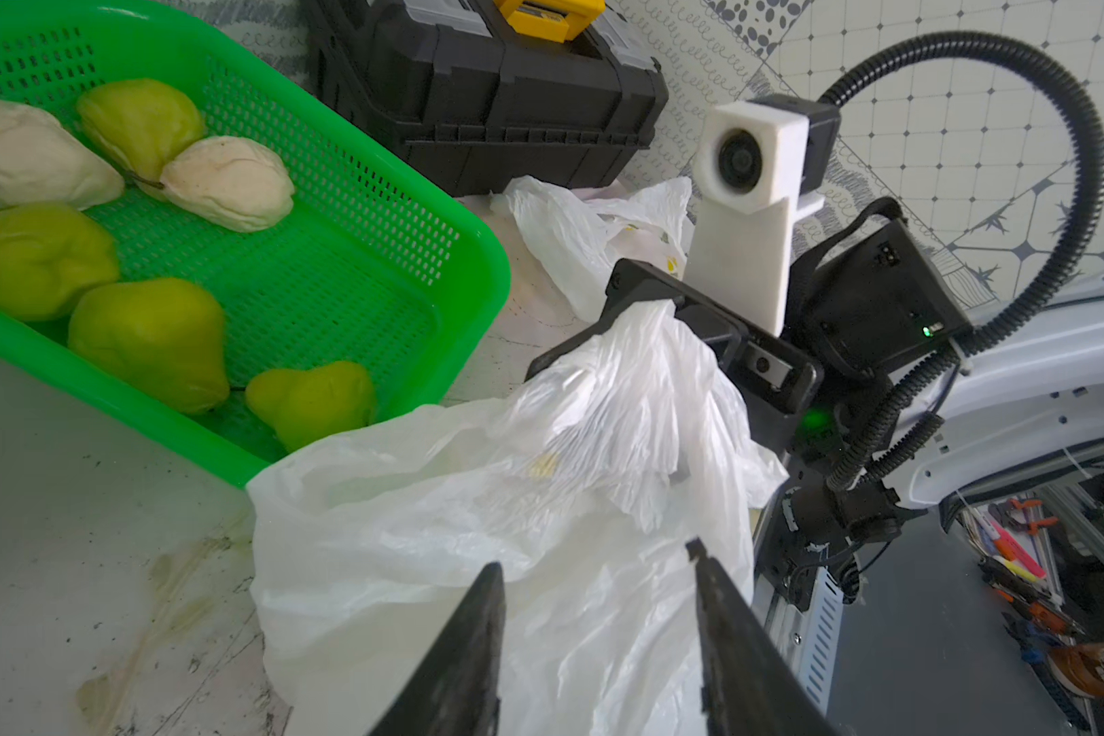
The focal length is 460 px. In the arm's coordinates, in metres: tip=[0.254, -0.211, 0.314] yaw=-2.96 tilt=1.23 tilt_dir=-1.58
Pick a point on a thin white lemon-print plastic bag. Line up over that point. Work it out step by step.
Thin white lemon-print plastic bag: at (567, 480)
Going straight down, the gripper lands at: (382, 695)
Error right in the picture ≈ 0.004 m
Error up in the picture ≈ 0.034 m
Picture right, in the arm's axes = (cos(yaw), sin(yaw)) = (cos(-2.96), sin(-2.96)) = (-0.984, -0.181)
Picture up, in the arm's axes = (-sin(yaw), cos(yaw)) = (0.181, -0.984)
Move = error right · picture right + error up · picture up = 0.004 · (-0.984, -0.181) + 0.034 · (0.181, -0.984) = (0.002, -0.034) m
Goal = tip + move = (0.254, -0.211) + (0.002, -0.034) = (0.256, -0.245) m
Length of the move = √(0.002² + (-0.034)²) = 0.034 m
Lined up before moving (within 0.02 m)? 0.034 ≥ 0.02, so no
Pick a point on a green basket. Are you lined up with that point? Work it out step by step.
Green basket: at (377, 279)
Going straight down, the gripper lands at: (382, 695)
Error right in the picture ≈ -0.097 m
Error up in the picture ≈ 0.299 m
Picture right, in the arm's axes = (cos(yaw), sin(yaw)) = (cos(-2.96), sin(-2.96)) = (-0.984, -0.181)
Picture up, in the arm's axes = (-sin(yaw), cos(yaw)) = (0.181, -0.984)
Move = error right · picture right + error up · picture up = -0.097 · (-0.984, -0.181) + 0.299 · (0.181, -0.984) = (0.150, -0.277) m
Goal = tip + move = (0.254, -0.211) + (0.150, -0.277) = (0.404, -0.488) m
Length of the move = √(0.150² + (-0.277)²) = 0.315 m
Lined up (within 0.02 m)? 0.315 ≥ 0.02, so no
